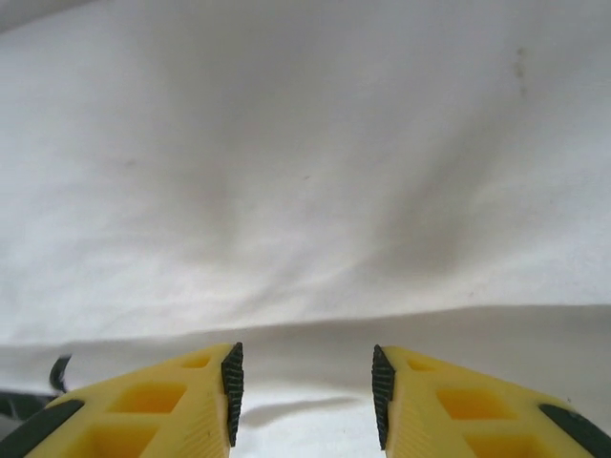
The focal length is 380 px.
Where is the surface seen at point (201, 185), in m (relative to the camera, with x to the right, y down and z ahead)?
(-0.028, -0.012, 0.104)

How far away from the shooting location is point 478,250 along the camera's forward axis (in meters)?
0.10

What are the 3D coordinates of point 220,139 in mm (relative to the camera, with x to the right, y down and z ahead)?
(-21, -23, 95)

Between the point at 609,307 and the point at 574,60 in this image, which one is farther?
the point at 609,307

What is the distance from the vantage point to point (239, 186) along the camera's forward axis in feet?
0.34

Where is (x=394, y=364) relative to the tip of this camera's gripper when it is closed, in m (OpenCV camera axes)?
(0.018, -0.005, -0.016)

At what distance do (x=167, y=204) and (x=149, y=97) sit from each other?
3.1 cm

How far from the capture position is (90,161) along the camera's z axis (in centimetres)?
10.5

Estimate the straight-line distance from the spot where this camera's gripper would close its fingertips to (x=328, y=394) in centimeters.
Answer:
6.6

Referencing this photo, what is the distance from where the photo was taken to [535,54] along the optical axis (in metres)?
0.07

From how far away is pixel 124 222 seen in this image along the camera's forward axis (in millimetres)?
116

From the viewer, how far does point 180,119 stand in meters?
0.09

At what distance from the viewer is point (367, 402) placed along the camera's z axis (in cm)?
14.9

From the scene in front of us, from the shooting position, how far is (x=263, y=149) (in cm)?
9.5

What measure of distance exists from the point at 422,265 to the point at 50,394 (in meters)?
0.19

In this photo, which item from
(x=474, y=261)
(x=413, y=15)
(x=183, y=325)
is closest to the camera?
(x=413, y=15)

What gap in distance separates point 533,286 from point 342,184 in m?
0.06

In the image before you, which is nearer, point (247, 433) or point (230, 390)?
point (230, 390)

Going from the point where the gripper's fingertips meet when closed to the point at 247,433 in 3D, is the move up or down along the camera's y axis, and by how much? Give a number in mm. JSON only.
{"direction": "down", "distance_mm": 64}

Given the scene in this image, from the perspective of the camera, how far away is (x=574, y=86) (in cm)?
7.7

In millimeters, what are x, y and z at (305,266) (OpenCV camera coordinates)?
(0, 11, 114)

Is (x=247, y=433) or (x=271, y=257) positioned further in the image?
(x=247, y=433)

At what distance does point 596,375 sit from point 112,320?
17.2cm

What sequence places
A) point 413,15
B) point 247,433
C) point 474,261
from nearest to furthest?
point 413,15 → point 474,261 → point 247,433

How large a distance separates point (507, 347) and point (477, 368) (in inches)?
0.55

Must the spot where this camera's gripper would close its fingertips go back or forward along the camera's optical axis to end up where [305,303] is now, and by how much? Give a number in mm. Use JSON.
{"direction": "forward", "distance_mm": 29}

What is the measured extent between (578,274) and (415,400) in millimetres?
70
